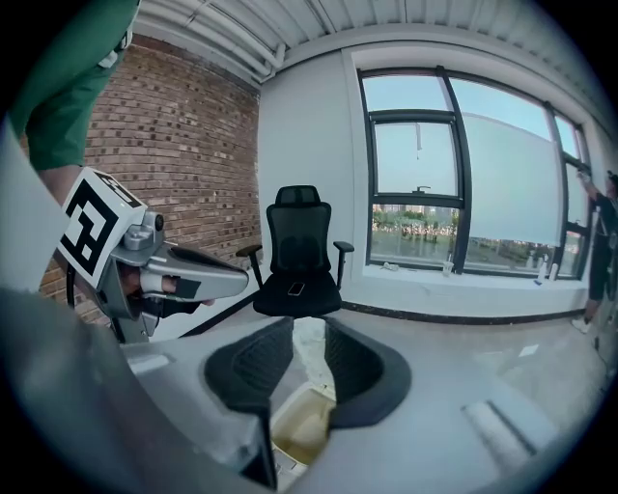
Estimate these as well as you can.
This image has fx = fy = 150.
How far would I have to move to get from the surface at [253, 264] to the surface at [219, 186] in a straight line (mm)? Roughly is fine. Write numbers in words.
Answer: Seven hundred ninety-five millimetres
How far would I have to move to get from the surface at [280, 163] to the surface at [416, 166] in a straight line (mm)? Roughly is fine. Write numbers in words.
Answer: One thousand two hundred ninety-five millimetres
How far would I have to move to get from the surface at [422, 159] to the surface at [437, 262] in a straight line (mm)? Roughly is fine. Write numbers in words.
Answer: Nine hundred eighty-nine millimetres
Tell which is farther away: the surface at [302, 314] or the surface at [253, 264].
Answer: The surface at [253, 264]
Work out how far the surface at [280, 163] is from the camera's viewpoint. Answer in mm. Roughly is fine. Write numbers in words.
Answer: One thousand three hundred twelve millimetres
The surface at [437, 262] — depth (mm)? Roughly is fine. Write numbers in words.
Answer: One thousand one hundred fifty-three millimetres
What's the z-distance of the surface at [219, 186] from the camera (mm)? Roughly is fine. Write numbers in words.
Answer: One thousand ninety-three millimetres
